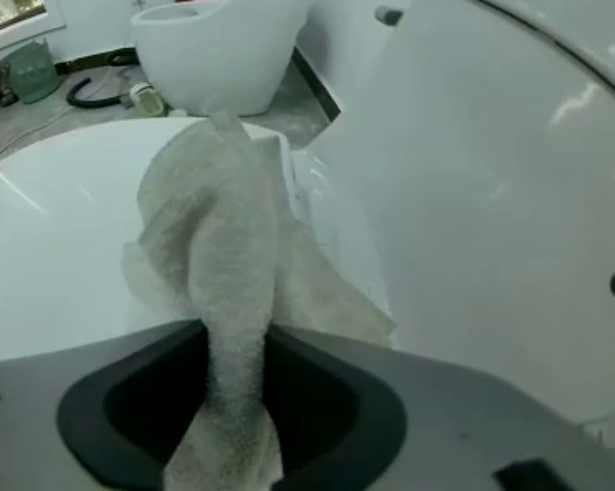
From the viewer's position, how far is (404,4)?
0.479 m

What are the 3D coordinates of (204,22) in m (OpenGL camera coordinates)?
(-0.279, 0.691, -0.529)

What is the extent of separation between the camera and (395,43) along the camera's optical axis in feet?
0.602

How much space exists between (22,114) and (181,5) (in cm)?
118.9

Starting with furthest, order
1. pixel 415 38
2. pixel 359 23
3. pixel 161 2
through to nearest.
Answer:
1. pixel 161 2
2. pixel 359 23
3. pixel 415 38

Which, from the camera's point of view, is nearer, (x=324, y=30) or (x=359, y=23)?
(x=359, y=23)

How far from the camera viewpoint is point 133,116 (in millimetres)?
822

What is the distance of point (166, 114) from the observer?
861 mm

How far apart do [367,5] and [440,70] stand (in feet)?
2.527

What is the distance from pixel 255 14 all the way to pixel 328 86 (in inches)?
19.60

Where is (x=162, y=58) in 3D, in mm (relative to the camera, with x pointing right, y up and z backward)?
(-481, 662, -614)

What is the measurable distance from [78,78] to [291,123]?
1496mm

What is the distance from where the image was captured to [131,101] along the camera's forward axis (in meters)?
0.836

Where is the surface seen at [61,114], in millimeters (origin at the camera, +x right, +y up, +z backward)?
(-1239, 642, -744)

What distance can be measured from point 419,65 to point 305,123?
91.9 centimetres

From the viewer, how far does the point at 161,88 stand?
751 mm

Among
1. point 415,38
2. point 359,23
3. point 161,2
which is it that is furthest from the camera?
point 161,2

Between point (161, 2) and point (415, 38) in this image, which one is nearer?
point (415, 38)

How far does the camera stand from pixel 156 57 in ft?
1.994

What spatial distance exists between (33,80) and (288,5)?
61.56 inches

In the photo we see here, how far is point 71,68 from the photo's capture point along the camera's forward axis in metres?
0.901

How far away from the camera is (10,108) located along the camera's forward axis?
67.6cm
